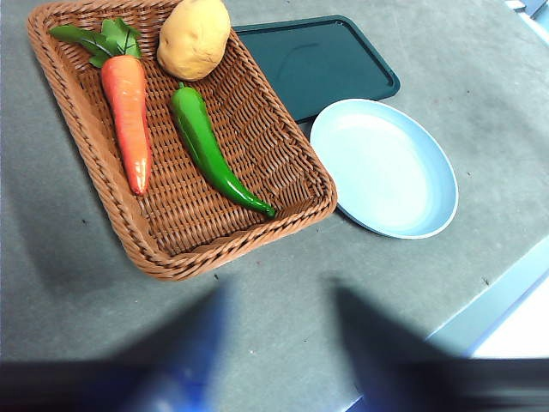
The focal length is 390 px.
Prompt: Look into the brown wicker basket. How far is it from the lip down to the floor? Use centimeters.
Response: 5.4

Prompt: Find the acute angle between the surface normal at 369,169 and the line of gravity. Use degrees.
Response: 0

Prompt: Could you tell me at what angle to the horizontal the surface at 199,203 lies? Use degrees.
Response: 1

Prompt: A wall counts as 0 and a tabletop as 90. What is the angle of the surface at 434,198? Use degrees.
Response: 54

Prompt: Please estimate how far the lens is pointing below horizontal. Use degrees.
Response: 55

